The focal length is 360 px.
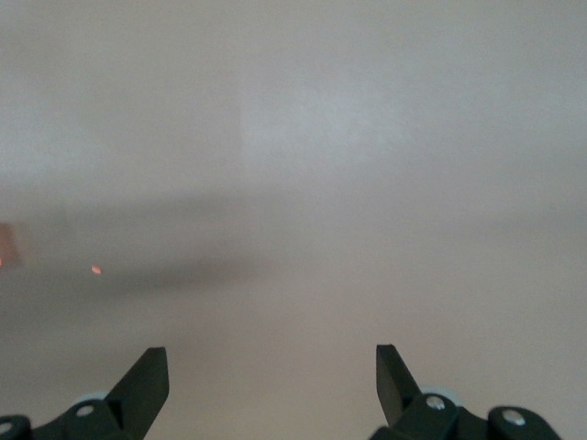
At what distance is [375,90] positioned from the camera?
1.631ft

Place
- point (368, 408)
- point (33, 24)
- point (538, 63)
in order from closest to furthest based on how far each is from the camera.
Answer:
1. point (33, 24)
2. point (538, 63)
3. point (368, 408)

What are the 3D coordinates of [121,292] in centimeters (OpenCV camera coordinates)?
(-25.5, 10.4, 51.5)

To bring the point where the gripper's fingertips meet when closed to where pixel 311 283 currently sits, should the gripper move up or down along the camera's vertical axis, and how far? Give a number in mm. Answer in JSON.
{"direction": "down", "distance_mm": 35}

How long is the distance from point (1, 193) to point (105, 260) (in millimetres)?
161

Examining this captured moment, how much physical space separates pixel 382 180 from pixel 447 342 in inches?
11.43

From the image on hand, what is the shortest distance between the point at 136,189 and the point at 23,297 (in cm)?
22.8

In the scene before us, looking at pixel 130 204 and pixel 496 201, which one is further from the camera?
pixel 496 201

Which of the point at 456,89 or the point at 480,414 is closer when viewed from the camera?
the point at 456,89

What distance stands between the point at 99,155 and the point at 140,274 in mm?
176

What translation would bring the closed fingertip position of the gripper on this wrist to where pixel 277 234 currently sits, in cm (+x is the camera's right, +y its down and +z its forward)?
(-1.6, -4.1, 35.7)

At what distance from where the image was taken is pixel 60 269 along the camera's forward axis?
502mm

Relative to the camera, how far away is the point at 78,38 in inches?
17.84

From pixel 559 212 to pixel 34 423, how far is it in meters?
0.874

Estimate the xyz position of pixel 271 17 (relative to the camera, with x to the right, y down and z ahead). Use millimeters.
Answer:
(-32, -271, 469)

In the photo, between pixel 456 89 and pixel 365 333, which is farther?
pixel 365 333

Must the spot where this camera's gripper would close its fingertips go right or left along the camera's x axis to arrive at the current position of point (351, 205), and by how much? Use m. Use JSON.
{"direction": "right", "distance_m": 0.093}

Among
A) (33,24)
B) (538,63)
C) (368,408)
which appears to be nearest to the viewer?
(33,24)

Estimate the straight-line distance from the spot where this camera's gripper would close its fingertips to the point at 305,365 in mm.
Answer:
433

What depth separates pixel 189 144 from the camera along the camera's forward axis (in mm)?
488

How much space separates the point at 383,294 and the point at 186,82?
42.0 cm

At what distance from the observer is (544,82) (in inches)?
20.24

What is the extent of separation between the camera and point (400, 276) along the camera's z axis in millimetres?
549

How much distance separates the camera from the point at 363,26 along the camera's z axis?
48.1 cm

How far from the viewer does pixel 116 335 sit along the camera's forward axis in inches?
20.69

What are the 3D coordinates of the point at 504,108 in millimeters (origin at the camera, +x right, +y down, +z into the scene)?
(307, -166, 516)

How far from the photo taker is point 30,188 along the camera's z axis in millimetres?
479
